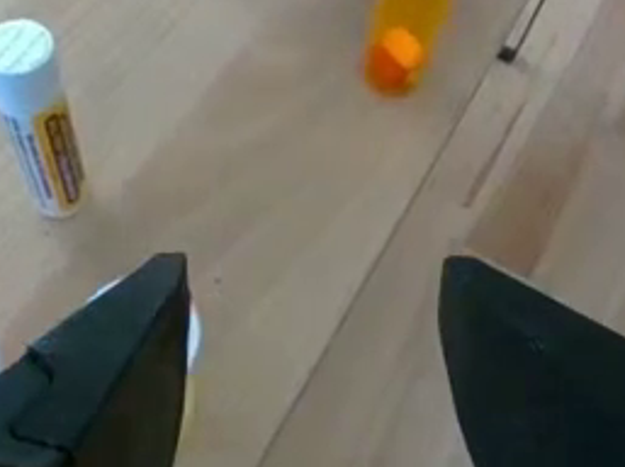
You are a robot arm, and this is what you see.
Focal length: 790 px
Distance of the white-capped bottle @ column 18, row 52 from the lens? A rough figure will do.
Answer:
about 19 cm
